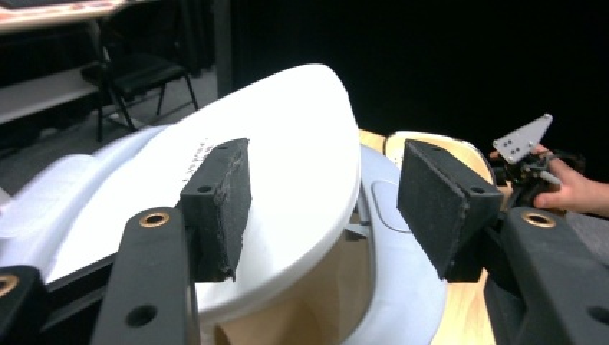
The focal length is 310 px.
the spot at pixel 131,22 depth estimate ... 144 centimeters.
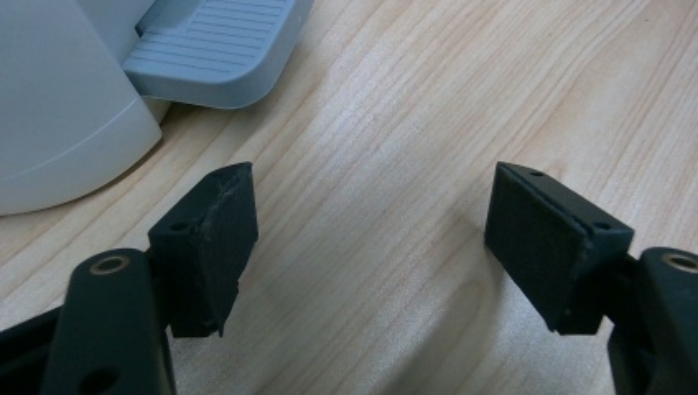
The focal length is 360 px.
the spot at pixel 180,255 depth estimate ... 7 centimeters.
